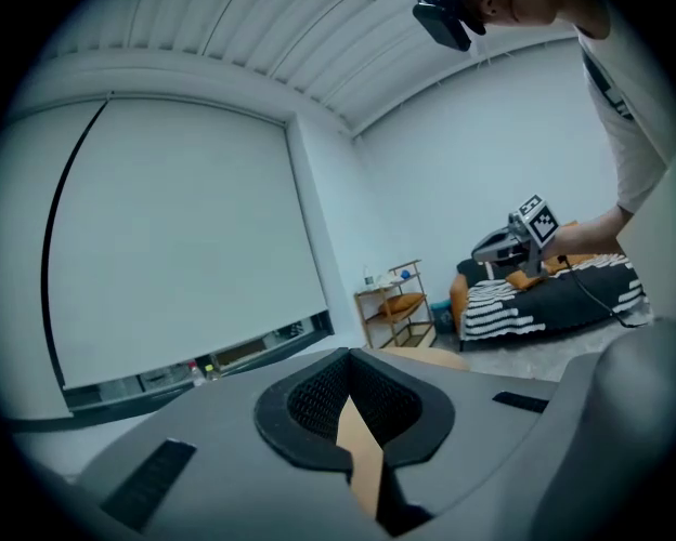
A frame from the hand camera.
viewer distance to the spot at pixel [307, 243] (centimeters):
128.0
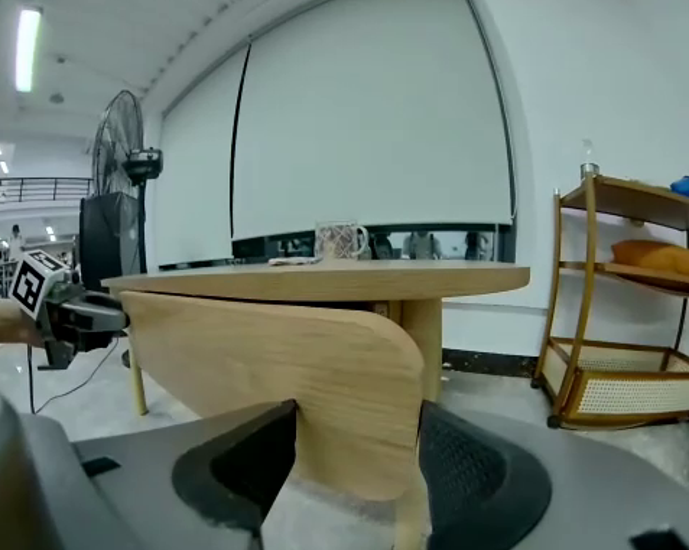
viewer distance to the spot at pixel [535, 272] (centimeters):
61.5
